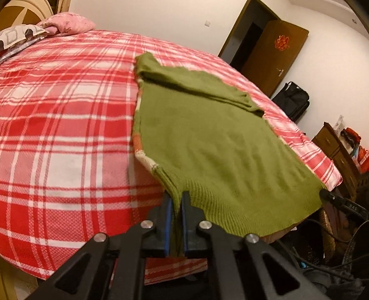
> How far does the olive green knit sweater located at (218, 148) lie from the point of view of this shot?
0.238 m
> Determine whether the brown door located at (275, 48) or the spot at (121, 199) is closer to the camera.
the spot at (121, 199)
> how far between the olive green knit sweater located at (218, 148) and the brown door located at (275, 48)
2.958 m
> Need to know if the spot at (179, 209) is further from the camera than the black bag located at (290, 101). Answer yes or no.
no
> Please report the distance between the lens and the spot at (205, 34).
1.883 m
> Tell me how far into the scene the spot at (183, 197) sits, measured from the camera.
0.108 m
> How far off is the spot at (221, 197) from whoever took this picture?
0.164 m
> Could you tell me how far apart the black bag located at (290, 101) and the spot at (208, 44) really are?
1.558 m
